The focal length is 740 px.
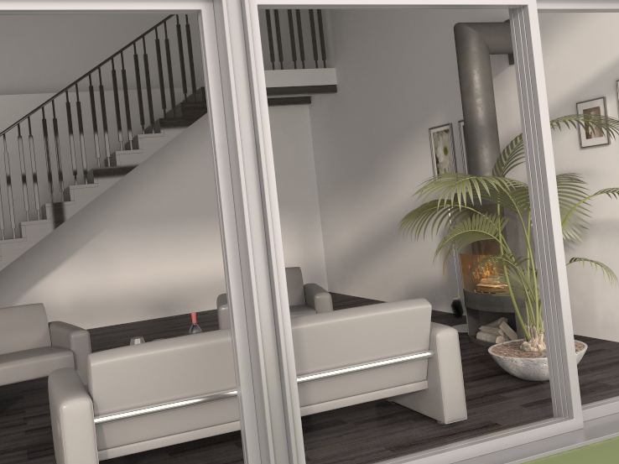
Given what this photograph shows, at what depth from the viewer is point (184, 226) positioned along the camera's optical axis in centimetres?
985

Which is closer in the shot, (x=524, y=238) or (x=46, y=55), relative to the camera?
(x=524, y=238)

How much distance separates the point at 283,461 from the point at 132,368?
819mm

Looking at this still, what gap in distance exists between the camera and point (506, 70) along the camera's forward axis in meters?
6.48

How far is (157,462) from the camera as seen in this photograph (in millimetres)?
4009

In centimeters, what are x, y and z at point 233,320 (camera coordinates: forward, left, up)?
(320, 33, -38)

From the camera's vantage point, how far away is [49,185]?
27.1ft

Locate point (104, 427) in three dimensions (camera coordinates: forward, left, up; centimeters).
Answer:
(347, 95, -90)

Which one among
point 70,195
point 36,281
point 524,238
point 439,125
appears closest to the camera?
point 524,238

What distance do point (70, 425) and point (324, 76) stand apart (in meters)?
6.97

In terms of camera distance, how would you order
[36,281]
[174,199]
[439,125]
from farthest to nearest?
[174,199]
[36,281]
[439,125]

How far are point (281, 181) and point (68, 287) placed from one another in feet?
10.4

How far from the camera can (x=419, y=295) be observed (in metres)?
8.31

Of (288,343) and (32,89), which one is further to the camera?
(32,89)

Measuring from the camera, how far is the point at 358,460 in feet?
12.3

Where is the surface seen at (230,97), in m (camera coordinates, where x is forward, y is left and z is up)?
(3.08, 0.33, 0.56)

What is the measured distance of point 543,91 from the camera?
374 centimetres

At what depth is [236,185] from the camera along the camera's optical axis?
3.13 metres

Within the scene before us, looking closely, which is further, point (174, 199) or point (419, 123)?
point (174, 199)

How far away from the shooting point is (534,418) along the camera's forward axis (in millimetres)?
4113

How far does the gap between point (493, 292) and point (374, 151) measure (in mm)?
3260

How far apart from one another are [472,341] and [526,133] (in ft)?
9.11

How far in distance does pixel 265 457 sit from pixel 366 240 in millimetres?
6293
